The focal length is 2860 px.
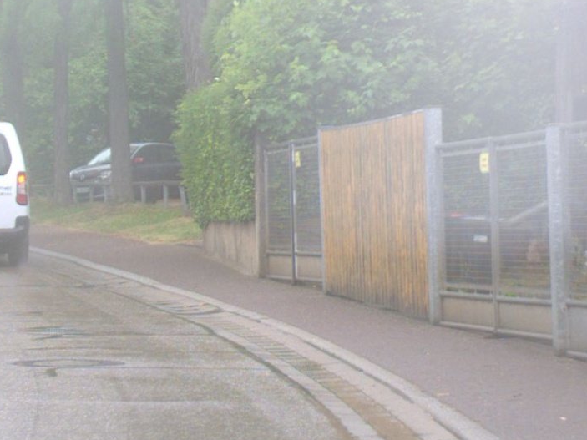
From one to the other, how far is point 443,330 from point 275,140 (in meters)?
8.66

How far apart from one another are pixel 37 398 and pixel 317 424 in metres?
2.14

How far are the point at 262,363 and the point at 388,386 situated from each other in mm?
2060

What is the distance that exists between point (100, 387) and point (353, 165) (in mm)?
9704

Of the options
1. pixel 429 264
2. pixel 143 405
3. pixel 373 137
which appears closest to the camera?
pixel 143 405

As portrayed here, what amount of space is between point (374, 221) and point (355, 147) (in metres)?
0.99

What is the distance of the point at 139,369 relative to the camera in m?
18.3

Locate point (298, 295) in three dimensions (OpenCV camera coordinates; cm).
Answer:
(5, 70, 2646)

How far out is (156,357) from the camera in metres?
19.2

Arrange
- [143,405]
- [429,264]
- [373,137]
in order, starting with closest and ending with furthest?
[143,405], [429,264], [373,137]

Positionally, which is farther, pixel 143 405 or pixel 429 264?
pixel 429 264

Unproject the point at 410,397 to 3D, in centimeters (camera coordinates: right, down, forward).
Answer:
(67, 102, 1654)

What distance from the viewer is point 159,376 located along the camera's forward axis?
17280 mm

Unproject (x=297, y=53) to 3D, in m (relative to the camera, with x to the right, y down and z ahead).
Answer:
(0.04, -1.76, 30.46)

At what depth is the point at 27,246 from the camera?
34.8 meters

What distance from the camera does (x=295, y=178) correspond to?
30155mm

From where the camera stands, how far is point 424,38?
1205 inches

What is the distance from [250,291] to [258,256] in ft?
15.6

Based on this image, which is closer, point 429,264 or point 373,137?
point 429,264

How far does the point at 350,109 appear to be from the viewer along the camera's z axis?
30384mm

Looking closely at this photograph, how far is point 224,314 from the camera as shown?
24746 mm

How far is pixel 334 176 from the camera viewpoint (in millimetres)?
27797

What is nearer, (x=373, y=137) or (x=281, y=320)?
(x=281, y=320)
